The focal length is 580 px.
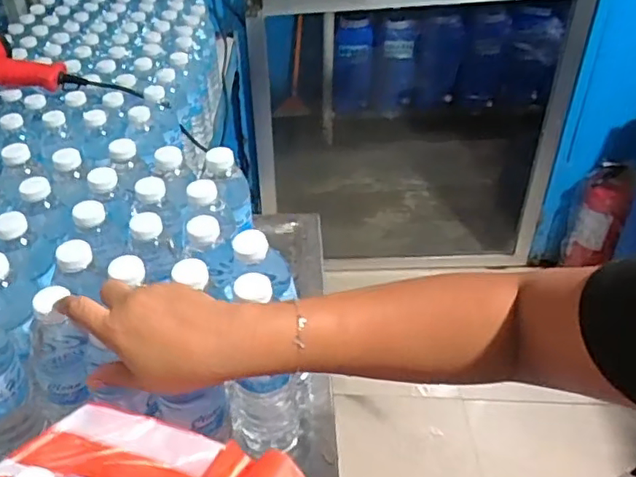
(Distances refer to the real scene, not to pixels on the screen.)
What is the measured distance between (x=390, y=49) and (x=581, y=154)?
3.192 feet

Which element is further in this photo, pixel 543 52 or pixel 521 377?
pixel 543 52

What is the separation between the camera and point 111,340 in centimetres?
40.7

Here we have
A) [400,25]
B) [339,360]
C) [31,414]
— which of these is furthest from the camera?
[400,25]

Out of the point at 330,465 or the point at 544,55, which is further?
the point at 544,55

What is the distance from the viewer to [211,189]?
59.1 cm

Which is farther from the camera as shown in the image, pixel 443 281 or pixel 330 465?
pixel 330 465

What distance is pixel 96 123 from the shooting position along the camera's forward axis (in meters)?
0.781

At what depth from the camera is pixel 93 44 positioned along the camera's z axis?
1.031 meters

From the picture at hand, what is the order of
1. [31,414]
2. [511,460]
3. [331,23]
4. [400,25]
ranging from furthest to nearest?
[400,25], [331,23], [511,460], [31,414]

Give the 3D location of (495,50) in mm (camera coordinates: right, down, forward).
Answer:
(753, -815, 2573)

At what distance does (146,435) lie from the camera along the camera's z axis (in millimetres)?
414

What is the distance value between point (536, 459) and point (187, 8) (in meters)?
1.262

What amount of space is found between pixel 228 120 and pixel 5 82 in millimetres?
725

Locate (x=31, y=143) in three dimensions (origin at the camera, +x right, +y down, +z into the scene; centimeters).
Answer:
(-43.6, -14.4, 82.8)

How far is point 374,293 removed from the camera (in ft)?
1.442

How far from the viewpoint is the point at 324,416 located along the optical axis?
614mm

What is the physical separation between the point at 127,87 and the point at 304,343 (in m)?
0.628

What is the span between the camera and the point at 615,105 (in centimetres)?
178.2

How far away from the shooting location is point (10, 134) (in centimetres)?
79.4

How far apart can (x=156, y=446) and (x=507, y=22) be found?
2.503 metres

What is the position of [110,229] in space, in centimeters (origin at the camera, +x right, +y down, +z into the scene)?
(-22.7, -1.0, 60.9)

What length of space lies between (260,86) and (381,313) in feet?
4.623
